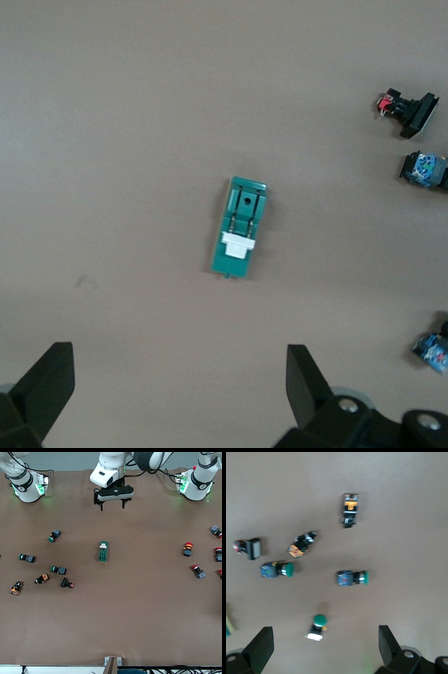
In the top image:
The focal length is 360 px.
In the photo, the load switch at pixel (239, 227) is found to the right of the gripper.
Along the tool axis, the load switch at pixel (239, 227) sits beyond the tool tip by 271 mm.
